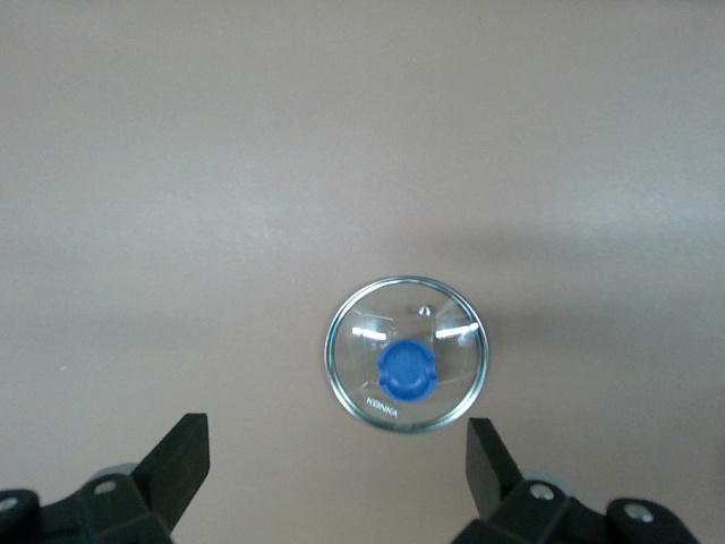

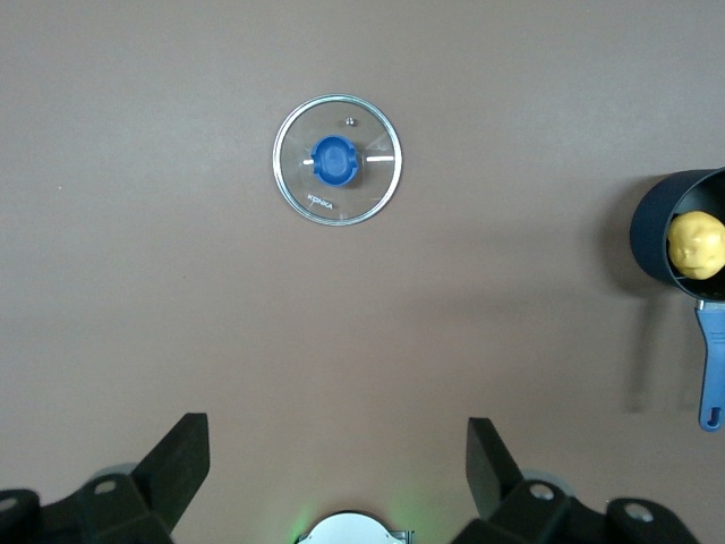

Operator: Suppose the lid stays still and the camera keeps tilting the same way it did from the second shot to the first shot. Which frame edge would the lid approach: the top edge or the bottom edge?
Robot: the bottom edge
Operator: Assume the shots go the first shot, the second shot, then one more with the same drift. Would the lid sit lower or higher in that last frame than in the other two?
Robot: higher
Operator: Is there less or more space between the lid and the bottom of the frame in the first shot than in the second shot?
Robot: less
